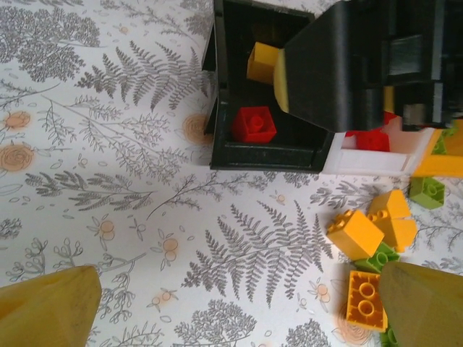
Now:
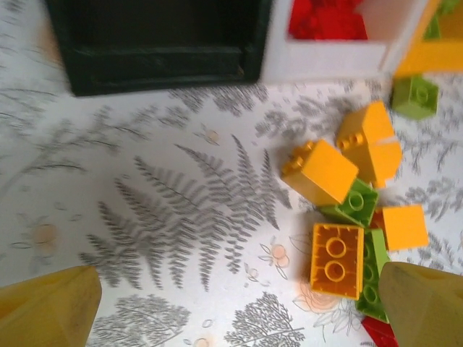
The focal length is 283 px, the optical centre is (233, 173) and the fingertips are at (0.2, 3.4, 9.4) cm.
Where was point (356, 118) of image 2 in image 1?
[382, 199]
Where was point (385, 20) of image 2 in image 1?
[405, 140]
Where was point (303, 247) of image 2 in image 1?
[340, 289]
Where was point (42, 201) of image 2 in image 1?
[172, 223]
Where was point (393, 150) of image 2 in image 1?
[410, 225]
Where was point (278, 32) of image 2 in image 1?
[338, 144]
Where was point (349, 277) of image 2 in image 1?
[377, 314]
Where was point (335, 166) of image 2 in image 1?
[367, 229]
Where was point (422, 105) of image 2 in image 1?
[432, 197]
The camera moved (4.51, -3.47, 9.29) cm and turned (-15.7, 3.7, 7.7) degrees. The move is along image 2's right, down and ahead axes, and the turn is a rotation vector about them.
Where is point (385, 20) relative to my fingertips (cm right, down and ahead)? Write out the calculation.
Same point in image 1: (405, 140)
Lens distortion: small, but the point shifts too little to triangulate reliably
Depth ≈ 21.9 cm
Right of the camera ≈ 11.9 cm
Down from the camera ≈ -12.1 cm
Offset = (right, down, depth) - fingertips = (11.9, -12.1, 21.9) - (0.2, 3.4, 9.4) = (11.7, -15.5, 12.5) cm
Would the fingertips close on that exact spot? no
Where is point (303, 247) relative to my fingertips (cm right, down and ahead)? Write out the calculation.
Same point in image 1: (340, 289)
Lens distortion: small
With the camera's turn undone = (340, 289) rotated by (15.7, -3.7, -7.7) degrees = (322, 192)
Disparity in y = 192 - 247 = -55 px
Pixels from centre = 192 - 173 = 19 px
Depth = (focal length × move down - pixels from centre × move ahead) / disparity = (283 × (-3.47) - 19 × 9.29) / (-55) = (-982.01 - 176.51) / (-55) = -1158.52 / (-55) = 21.1 cm
Right of the camera = (x - centre x) × depth / focal length = (303 - 233) × 21.1 / 283 = 5.2 cm
Down from the camera = (y - centre y) × depth / focal length = (247 - 173) × 21.1 / 283 = 5.5 cm
Offset = (right, down, depth) - fingertips = (5.2, 5.5, 21.1) - (0.2, 3.4, 9.4) = (5.0, 2.1, 11.7) cm
Would the fingertips close on that exact spot? no
